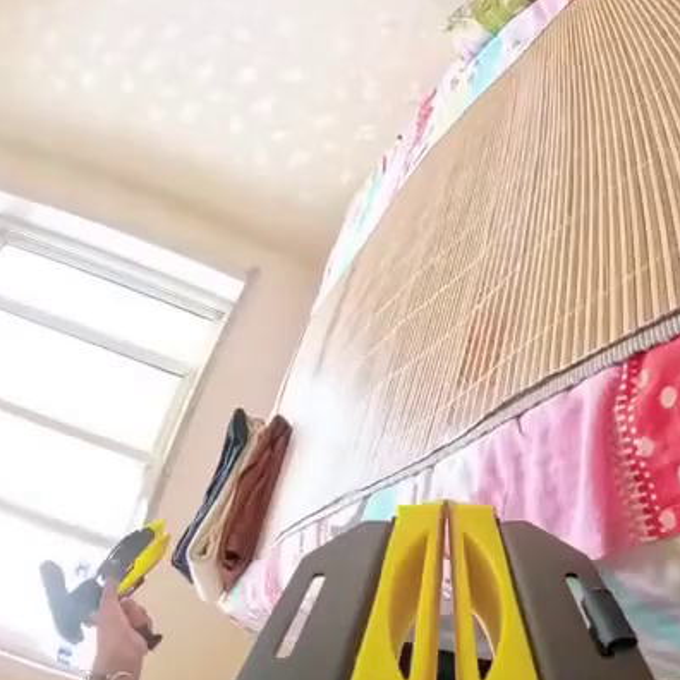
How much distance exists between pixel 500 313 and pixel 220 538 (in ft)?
2.369

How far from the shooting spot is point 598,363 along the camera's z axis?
20.2 cm

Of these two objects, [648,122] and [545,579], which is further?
[648,122]

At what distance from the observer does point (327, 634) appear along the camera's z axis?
0.235ft

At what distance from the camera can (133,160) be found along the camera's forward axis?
6.989ft

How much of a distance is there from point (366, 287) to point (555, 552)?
81.9cm

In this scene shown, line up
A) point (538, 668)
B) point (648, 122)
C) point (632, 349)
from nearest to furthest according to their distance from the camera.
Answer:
point (538, 668) → point (632, 349) → point (648, 122)

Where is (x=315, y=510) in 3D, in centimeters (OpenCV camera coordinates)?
(-3.4, 20.0, 55.3)

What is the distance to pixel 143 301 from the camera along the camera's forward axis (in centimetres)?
223.5

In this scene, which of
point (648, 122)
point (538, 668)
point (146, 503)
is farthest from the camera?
point (146, 503)

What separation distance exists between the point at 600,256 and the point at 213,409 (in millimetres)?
1732

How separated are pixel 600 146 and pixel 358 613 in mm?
368

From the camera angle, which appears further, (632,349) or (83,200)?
(83,200)

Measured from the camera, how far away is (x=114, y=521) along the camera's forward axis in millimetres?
1671

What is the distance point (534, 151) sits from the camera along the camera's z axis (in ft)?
1.493

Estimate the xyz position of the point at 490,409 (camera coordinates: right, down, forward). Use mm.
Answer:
(90, 39, 278)

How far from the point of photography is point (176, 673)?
1.309 m

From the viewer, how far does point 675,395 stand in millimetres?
157

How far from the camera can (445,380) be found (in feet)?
1.204

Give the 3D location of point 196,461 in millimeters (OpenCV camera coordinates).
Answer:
(-537, 413, 1717)

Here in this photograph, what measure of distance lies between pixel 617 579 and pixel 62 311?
93.70 inches

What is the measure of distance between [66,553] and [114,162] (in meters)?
1.680
